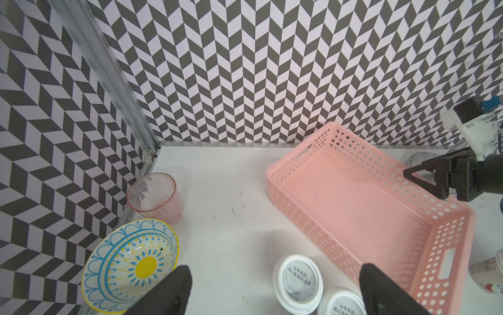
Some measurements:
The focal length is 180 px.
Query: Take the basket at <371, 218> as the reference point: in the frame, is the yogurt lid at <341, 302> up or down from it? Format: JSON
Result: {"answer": "down"}
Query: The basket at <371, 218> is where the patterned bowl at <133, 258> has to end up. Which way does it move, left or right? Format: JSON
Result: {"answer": "right"}
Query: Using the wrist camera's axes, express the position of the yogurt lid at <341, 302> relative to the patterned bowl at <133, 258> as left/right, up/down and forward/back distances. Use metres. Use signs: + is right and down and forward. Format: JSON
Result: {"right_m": 0.32, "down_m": 0.03, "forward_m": -0.06}
